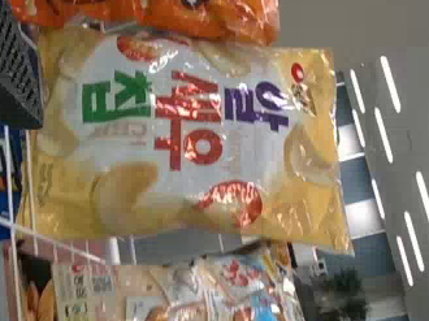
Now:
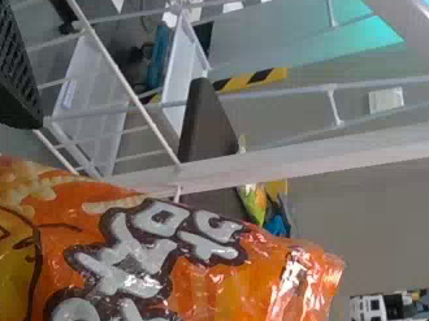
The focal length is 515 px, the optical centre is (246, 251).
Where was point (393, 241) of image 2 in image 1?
[284, 38]
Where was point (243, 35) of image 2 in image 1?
out of view
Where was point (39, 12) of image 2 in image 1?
out of view
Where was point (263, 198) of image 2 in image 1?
hidden
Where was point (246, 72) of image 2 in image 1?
out of view
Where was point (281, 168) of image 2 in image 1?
out of view
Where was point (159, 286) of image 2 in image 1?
out of view
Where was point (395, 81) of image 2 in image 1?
out of view
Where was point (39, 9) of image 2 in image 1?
out of view
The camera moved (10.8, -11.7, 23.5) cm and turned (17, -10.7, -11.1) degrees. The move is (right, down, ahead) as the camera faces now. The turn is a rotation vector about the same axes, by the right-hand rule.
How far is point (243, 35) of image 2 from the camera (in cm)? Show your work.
In image 1: out of view, so can't triangulate
Depth ≈ 229.6 cm
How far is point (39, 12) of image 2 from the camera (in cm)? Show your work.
In image 1: out of view, so can't triangulate
Depth ≈ 189.0 cm
